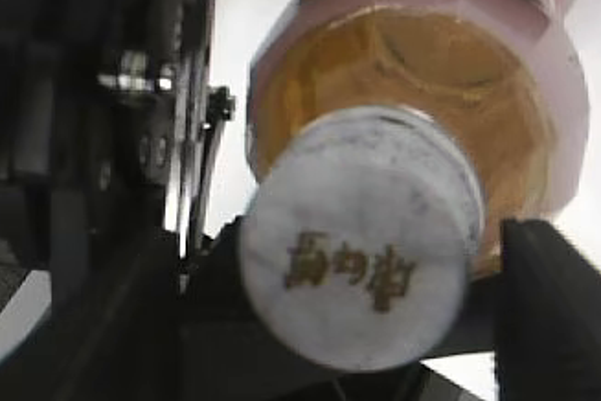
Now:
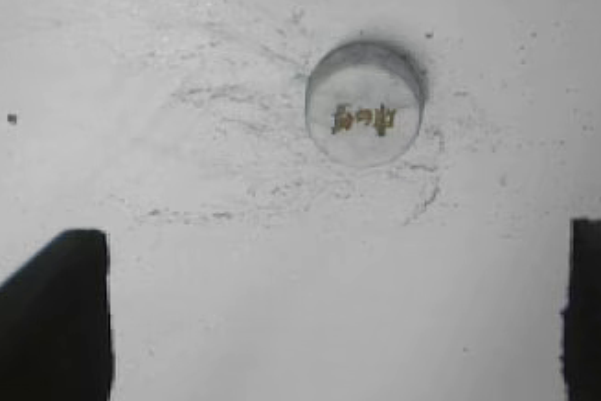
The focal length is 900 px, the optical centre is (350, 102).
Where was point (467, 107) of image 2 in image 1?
out of view
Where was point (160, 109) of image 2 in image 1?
out of view
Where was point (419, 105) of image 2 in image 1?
out of view
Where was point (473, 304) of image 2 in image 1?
out of view
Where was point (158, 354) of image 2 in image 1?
out of view
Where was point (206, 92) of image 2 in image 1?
out of view
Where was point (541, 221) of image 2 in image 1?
out of view
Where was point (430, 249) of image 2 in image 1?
out of view
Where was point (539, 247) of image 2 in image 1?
out of view
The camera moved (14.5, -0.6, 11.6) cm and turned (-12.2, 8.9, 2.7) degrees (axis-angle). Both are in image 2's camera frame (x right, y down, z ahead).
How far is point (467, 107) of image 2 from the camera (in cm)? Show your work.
In image 1: out of view, so can't triangulate
Estimated depth ~ 22.5 cm
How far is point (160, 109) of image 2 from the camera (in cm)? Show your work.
In image 1: out of view, so can't triangulate
Estimated depth ~ 22.9 cm
